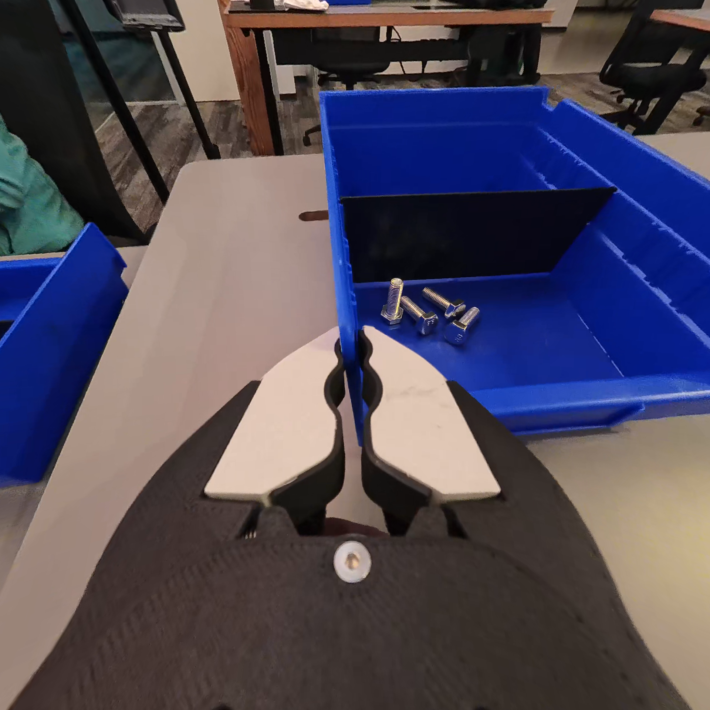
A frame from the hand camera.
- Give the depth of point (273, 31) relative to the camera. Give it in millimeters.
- It's 1068 mm away.
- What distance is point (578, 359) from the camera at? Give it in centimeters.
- Its depth is about 22 cm.
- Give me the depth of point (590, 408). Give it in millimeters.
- That's 139 mm.
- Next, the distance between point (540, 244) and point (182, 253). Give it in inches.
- About 13 in, straight-line.
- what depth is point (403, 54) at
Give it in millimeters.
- The depth is 1205 mm.
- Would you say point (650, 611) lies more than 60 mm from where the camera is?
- Yes.
